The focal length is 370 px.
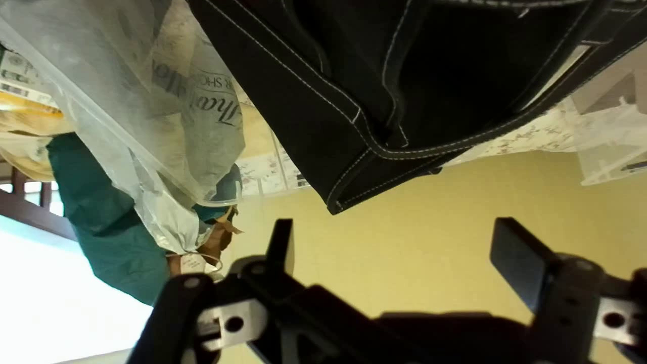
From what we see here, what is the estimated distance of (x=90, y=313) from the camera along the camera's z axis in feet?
3.489

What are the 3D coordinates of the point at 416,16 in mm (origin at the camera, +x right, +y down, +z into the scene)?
(36, -68, 149)

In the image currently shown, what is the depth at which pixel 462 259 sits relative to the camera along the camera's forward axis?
1.276m

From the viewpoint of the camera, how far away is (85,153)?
22.49 inches

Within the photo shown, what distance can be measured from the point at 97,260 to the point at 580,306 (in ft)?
2.274

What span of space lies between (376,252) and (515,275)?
1.158 metres

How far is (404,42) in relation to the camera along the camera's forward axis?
163 millimetres

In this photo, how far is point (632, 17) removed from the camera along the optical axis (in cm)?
24.8

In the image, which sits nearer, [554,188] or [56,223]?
[56,223]

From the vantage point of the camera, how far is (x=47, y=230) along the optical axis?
2.756 feet

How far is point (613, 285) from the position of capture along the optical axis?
113 millimetres

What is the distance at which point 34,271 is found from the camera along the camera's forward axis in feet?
3.353

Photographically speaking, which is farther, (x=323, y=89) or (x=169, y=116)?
(x=169, y=116)

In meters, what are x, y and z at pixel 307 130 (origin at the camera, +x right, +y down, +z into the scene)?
(-0.021, -0.058, 0.400)

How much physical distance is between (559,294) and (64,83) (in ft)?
1.399

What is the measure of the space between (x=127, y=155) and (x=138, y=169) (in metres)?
0.023

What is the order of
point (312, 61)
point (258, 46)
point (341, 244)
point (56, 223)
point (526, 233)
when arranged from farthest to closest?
point (341, 244)
point (56, 223)
point (258, 46)
point (312, 61)
point (526, 233)

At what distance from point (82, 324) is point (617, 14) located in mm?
1301

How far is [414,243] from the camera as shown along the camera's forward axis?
4.223 ft

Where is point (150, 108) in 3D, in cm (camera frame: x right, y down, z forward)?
(-18.4, -7.9, 38.8)

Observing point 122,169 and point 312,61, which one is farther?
point 122,169

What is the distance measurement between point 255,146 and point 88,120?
458 millimetres

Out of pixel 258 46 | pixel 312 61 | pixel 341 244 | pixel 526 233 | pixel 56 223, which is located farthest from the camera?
pixel 341 244
